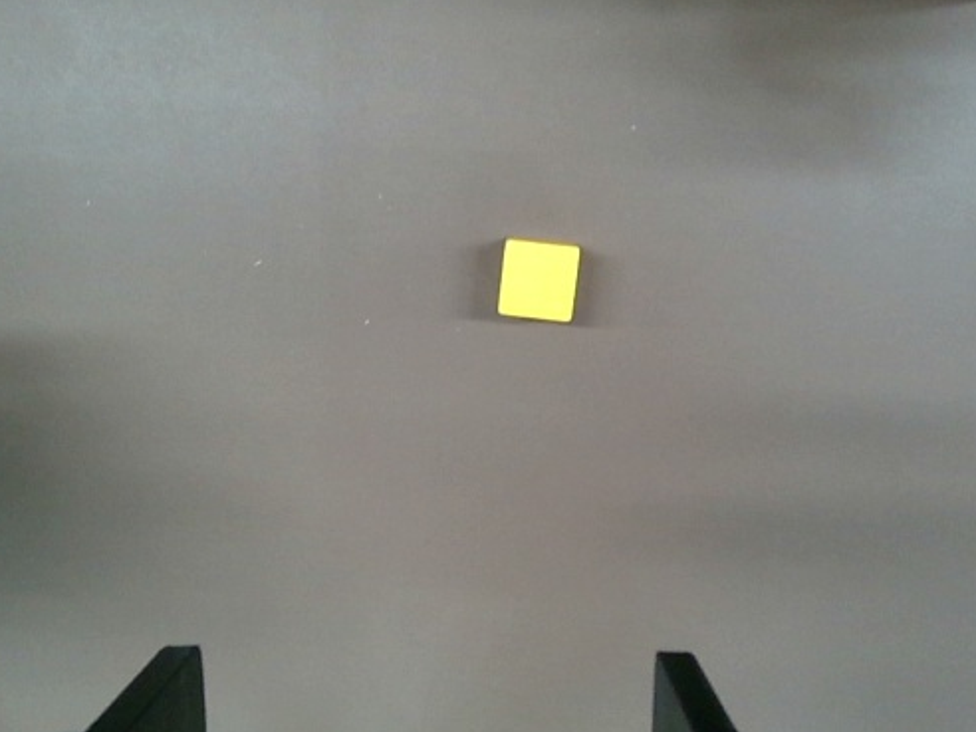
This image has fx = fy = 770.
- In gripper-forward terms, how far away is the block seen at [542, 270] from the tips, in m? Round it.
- 0.36 m
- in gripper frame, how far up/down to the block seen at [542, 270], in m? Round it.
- up: 0.10 m
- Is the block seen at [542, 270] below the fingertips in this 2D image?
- no
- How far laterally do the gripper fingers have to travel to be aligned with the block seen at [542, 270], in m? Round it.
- right: 0.05 m
